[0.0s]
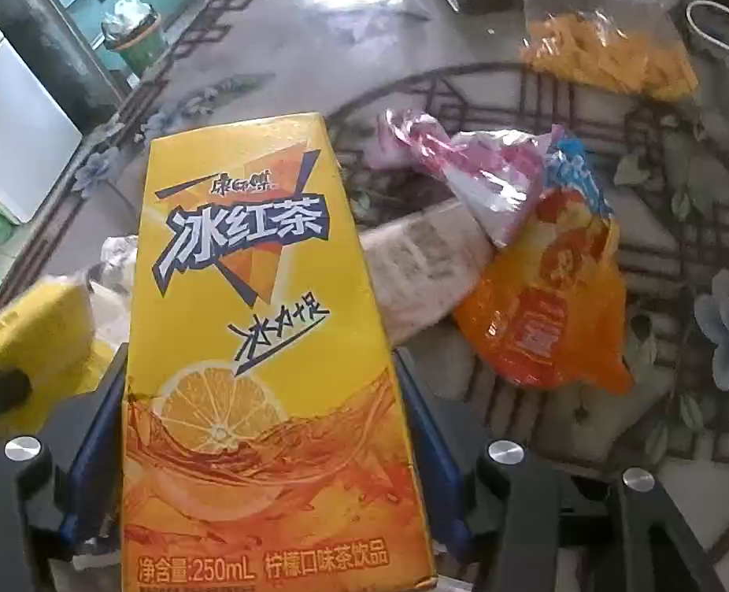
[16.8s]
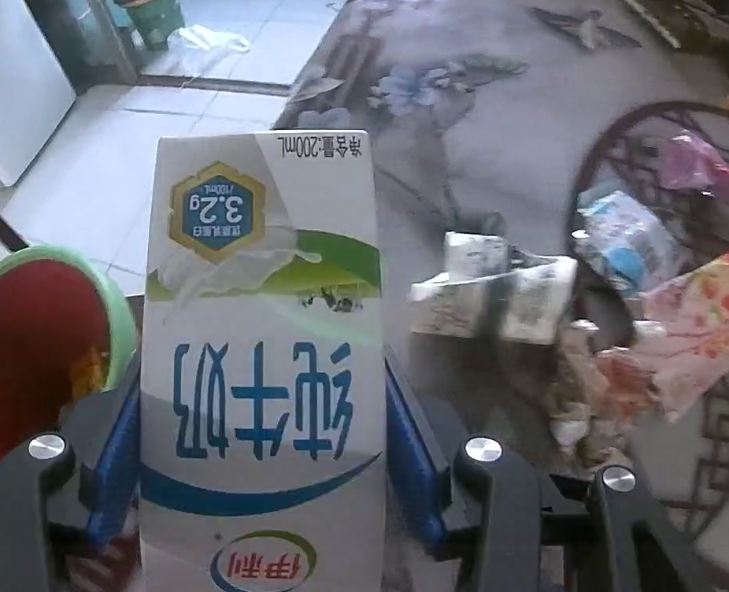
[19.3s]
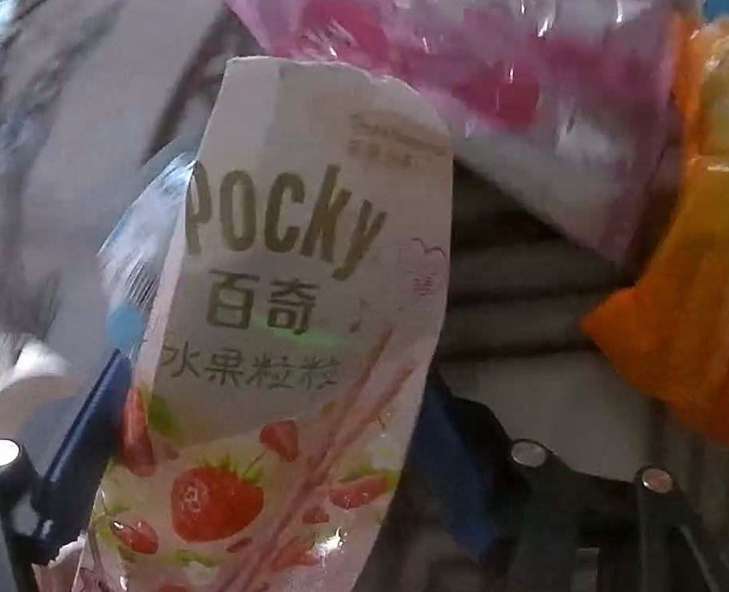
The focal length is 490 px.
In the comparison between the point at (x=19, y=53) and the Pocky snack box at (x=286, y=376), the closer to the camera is the Pocky snack box at (x=286, y=376).
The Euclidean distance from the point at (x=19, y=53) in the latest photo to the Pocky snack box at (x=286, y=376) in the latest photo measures 0.400 m.
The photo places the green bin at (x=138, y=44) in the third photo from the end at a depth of 1.628 m.
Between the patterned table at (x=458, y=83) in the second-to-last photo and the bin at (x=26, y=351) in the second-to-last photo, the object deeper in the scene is the bin.
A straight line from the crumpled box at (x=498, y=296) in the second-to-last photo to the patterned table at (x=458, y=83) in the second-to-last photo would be 0.230 m long.
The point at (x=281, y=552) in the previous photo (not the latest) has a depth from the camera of 0.091 m.
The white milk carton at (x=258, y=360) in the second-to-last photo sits 0.095 m from the camera.
